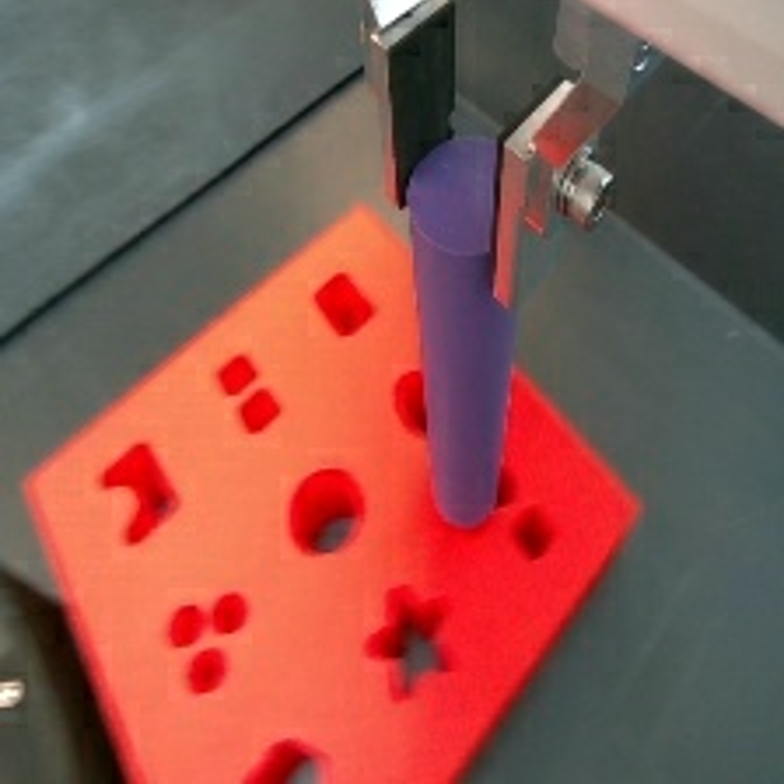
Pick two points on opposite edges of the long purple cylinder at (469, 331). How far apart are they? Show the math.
True size: about 2.8 cm
Endpoints: (420, 336), (514, 328)
Size in the image = sqrt((514 - 420)^2 + (336 - 328)^2) = 94 px
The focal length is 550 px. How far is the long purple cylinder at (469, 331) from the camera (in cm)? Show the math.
Distance from the camera = focal length * true size / size in the image = 550 * 2.8 / 94 = 16.4 cm
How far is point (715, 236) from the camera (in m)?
0.377
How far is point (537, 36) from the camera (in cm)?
42.2
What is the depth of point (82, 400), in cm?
36.7
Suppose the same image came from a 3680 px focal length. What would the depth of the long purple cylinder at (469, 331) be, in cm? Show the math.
Distance from the camera = focal length * true size / size in the image = 3680 * 2.8 / 94 = 109.6 cm
